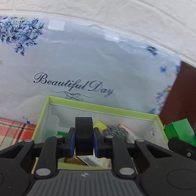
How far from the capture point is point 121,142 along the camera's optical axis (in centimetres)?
9.8

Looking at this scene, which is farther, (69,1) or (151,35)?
(151,35)

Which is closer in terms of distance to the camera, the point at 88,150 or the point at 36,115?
the point at 88,150

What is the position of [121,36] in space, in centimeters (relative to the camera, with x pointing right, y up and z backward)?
(4.8, 12.3, -26.1)

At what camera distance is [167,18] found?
261 millimetres

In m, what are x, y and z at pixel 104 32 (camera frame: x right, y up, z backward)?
(0.015, 0.125, -0.253)

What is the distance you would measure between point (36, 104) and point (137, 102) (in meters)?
0.242

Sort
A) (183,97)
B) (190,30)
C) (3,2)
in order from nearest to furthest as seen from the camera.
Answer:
(3,2) → (190,30) → (183,97)

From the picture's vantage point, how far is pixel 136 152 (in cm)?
9.4

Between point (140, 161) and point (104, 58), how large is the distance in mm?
227

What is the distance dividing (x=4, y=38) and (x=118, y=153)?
0.936 ft

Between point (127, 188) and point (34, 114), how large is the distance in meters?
0.327

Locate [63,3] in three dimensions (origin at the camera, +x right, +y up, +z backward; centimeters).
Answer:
(-6.4, 18.6, -22.6)

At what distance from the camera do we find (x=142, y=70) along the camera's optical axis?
297 millimetres

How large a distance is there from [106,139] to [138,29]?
0.256 metres

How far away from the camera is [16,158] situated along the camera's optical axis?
0.064 m

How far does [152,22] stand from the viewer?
266mm

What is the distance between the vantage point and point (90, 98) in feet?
1.044

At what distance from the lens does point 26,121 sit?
33.6cm

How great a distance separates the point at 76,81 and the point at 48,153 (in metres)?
0.227

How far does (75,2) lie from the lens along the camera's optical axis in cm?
22.9

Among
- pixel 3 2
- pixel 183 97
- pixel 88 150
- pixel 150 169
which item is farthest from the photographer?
pixel 183 97

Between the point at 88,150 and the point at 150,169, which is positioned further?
the point at 88,150
